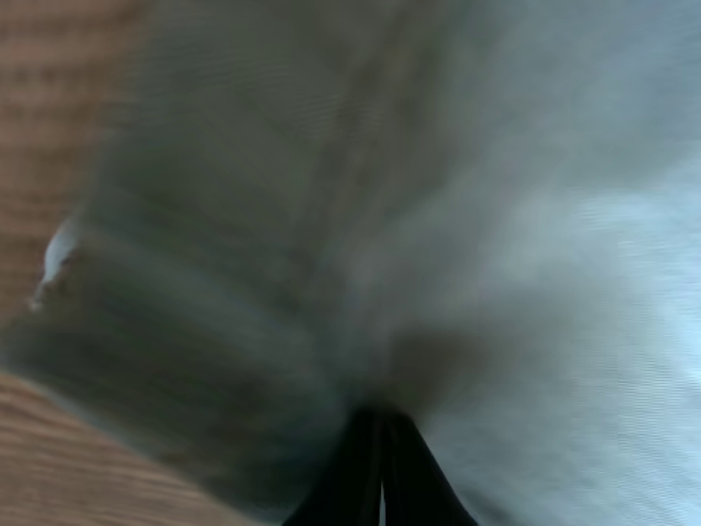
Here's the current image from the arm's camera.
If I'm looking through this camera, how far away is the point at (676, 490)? 12cm.
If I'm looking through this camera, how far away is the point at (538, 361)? 10cm.
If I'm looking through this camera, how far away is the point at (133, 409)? 13cm.
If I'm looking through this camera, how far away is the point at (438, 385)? 11cm.
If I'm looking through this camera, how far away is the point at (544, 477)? 12cm.
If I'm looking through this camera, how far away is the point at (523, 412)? 11cm.
